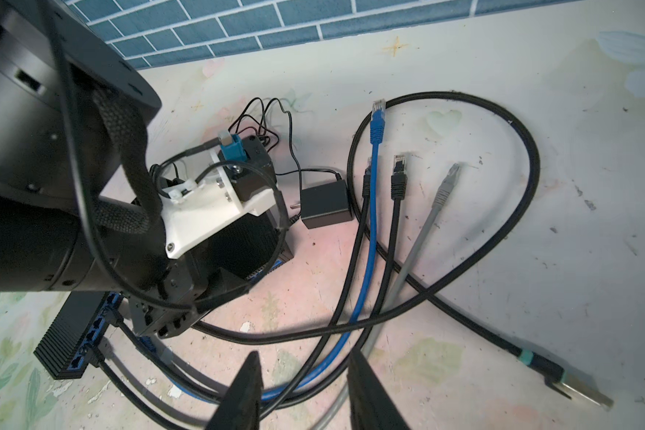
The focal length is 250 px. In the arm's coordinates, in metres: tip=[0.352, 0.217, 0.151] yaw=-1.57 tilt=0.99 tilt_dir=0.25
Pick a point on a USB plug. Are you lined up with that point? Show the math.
USB plug: pixel (586, 393)
Where the gripper would land, going straight down: (356, 360)
Gap right in the image: about 0.141 m
Gap up in the image: about -0.018 m
Image right, in the arm's axes = (cos(yaw), sin(yaw)) = (cos(-1.57), sin(-1.57)) = (0.001, -1.000)
Image up, in the arm's axes = (-sin(yaw), cos(yaw)) = (1.000, 0.001)
Move = gap right * image right + gap up * image up = 0.141 * (0.001, -1.000) + (-0.018) * (1.000, 0.001) = (-0.018, -0.141) m
Goal = tip + move = (0.352, 0.217) + (-0.018, -0.141) = (0.334, 0.076) m
Length of the move = sqrt((-0.018)^2 + (-0.141)^2) = 0.142 m
Lined up (within 0.02 m)? 0.142 >= 0.02, so no
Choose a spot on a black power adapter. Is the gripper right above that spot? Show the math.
Black power adapter: pixel (325, 203)
Where the gripper would land, going straight down: (356, 360)
Gap right in the image: about -0.012 m
Gap up in the image: about 0.130 m
Image right, in the arm's axes = (cos(yaw), sin(yaw)) = (cos(-1.57), sin(-1.57)) = (0.001, -1.000)
Image up, in the arm's axes = (-sin(yaw), cos(yaw)) = (1.000, 0.001)
Move = gap right * image right + gap up * image up = -0.012 * (0.001, -1.000) + 0.130 * (1.000, 0.001) = (0.130, 0.012) m
Goal = tip + move = (0.352, 0.217) + (0.130, 0.012) = (0.482, 0.229) m
Length of the move = sqrt(0.130^2 + 0.012^2) = 0.131 m
Lined up (within 0.02 m)? 0.131 >= 0.02, so no
